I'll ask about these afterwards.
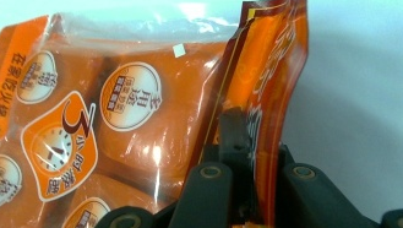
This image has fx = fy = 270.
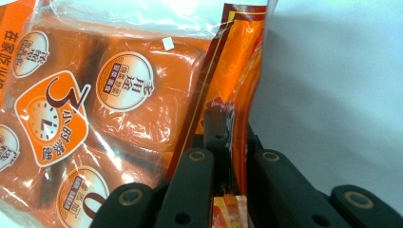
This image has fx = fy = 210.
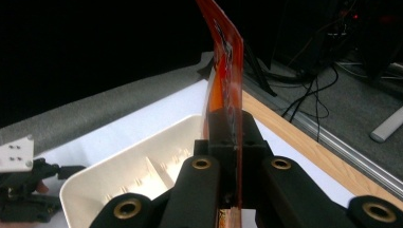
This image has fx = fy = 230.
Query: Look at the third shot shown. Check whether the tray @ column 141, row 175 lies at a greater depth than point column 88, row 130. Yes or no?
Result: no
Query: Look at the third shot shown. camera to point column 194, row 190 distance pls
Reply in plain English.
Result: The distance from the camera to point column 194, row 190 is 0.061 m.
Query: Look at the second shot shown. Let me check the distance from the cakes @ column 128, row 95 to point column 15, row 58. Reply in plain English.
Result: Going straight from the cakes @ column 128, row 95 to point column 15, row 58 covers 0.099 m.
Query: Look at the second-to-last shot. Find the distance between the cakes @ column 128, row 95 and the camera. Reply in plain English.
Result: Relative to the camera, the cakes @ column 128, row 95 sits at a depth of 0.113 m.
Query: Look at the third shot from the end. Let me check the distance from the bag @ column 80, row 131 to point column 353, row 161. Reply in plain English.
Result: The 3D distance between the bag @ column 80, row 131 and point column 353, row 161 comes to 0.154 m.
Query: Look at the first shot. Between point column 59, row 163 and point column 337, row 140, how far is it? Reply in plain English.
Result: As the crow flies, point column 337, row 140 to point column 59, row 163 is 0.160 m.
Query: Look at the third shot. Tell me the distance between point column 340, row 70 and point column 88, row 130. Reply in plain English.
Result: The distance separating point column 340, row 70 and point column 88, row 130 is roughly 1.826 m.
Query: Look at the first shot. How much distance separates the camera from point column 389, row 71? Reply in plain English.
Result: In camera coordinates, point column 389, row 71 has a depth of 0.136 m.
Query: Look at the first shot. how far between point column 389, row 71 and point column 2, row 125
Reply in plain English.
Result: Between point column 389, row 71 and point column 2, row 125, the distance is 0.240 m.
